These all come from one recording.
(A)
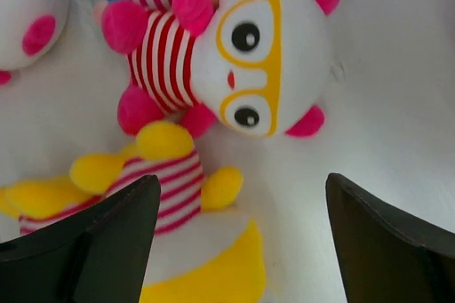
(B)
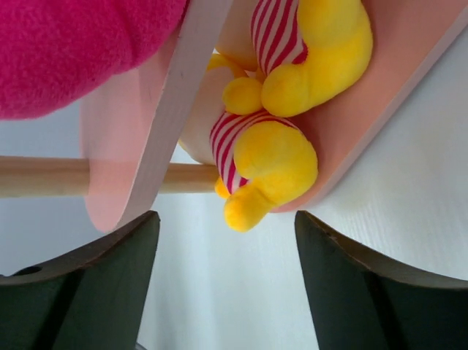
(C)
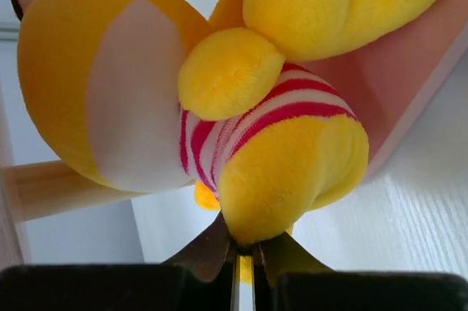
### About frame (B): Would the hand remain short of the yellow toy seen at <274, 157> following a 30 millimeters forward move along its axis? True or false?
true

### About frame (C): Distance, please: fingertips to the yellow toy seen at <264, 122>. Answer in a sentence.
The distance separating the yellow toy seen at <264, 122> from the fingertips is 61 millimeters.

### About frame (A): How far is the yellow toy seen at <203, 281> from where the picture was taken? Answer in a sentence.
The estimated depth of the yellow toy seen at <203, 281> from the camera is 249 millimeters.

